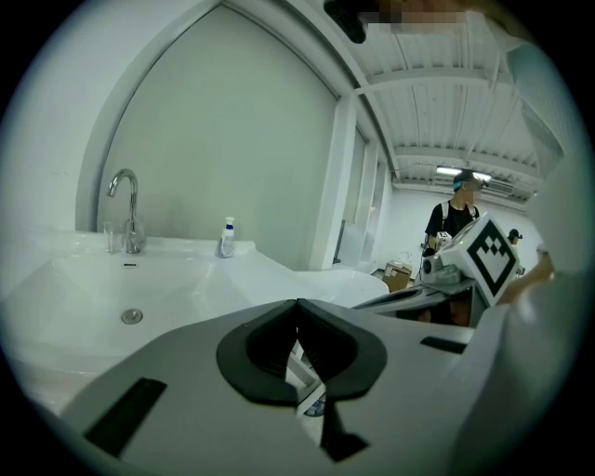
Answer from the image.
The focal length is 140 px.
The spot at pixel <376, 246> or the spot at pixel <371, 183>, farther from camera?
spot at pixel <376, 246>

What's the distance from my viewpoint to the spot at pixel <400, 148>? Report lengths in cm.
197

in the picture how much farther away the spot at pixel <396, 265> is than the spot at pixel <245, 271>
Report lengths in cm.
164

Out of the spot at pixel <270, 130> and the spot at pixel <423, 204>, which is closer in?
spot at pixel <270, 130>

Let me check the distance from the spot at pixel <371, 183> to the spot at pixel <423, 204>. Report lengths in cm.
222

